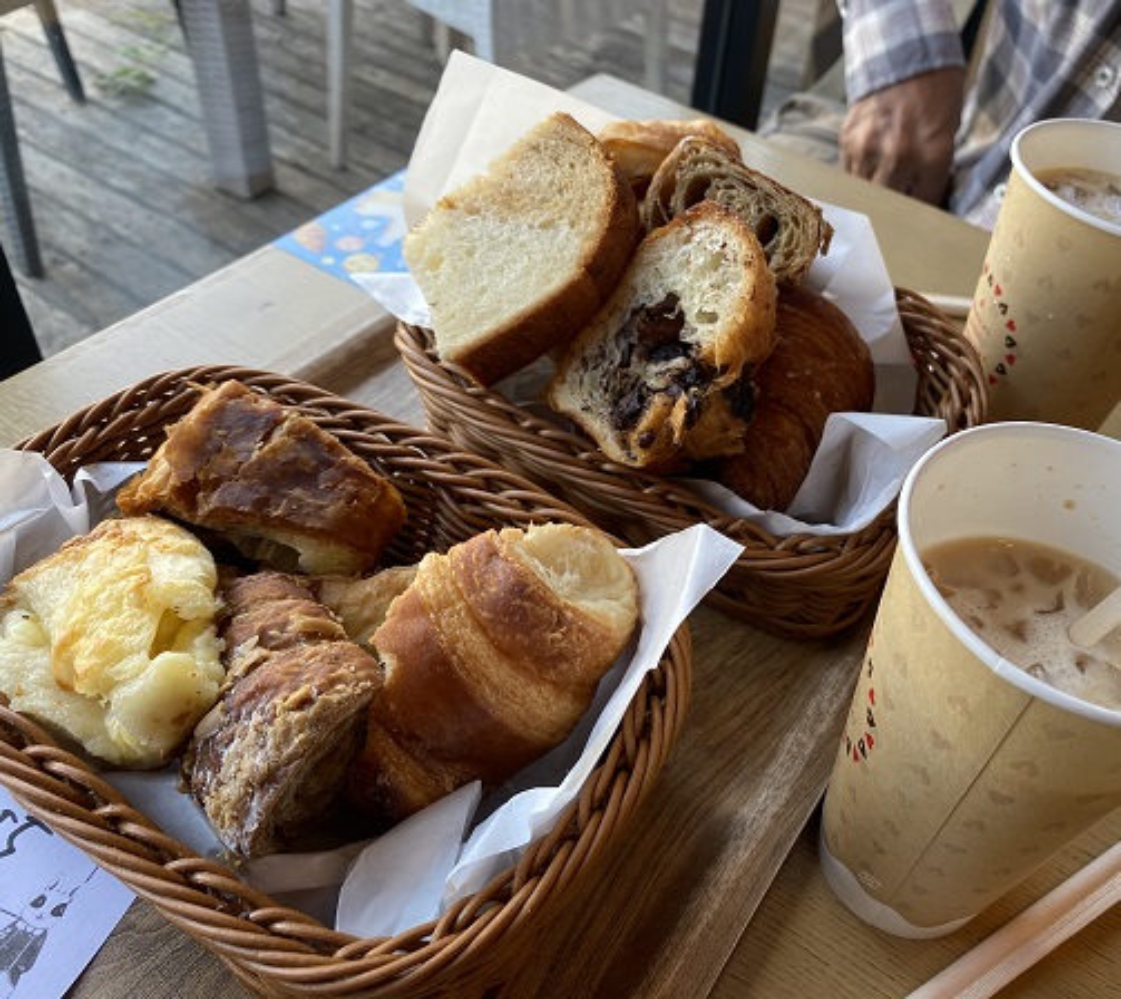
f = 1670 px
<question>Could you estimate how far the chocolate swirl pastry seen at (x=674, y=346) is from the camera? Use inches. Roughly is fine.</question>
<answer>24 in.</answer>
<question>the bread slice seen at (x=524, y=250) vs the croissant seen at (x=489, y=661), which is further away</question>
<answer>The bread slice.</answer>
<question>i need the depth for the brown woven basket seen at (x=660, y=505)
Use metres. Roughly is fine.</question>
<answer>0.58 m.</answer>
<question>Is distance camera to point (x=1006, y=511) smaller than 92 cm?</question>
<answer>Yep.</answer>
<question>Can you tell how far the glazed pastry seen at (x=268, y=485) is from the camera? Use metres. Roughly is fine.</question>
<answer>0.56 m.</answer>
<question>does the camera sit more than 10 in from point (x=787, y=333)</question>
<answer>Yep.</answer>
